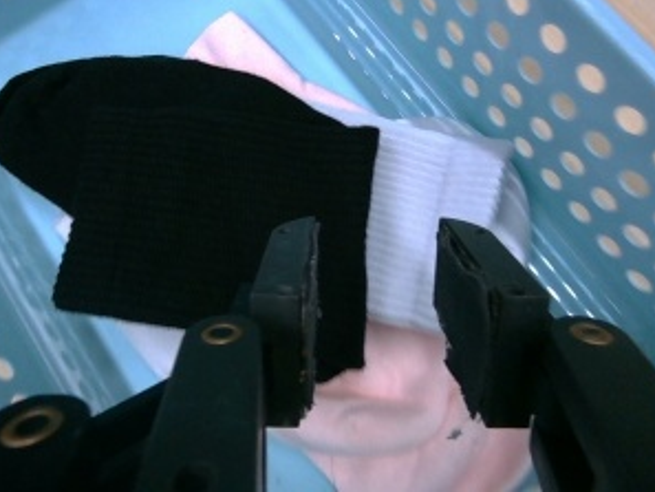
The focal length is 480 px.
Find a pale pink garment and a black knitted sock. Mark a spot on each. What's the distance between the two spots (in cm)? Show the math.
Pale pink garment: pixel (389, 435), depth ~ 15.6 cm
Black knitted sock: pixel (175, 151), depth ~ 15.8 cm
Difference across the image ~ 11.7 cm
Depth difference = 15.8 - 15.6 = 0.2 cm
Total distance = sqrt(difference across the image**2 + depth difference**2) = sqrt(11.7**2 + 0.2**2) = 11.7 cm
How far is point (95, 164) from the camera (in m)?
0.159
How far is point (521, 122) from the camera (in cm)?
16.5
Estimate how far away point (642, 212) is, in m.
0.141
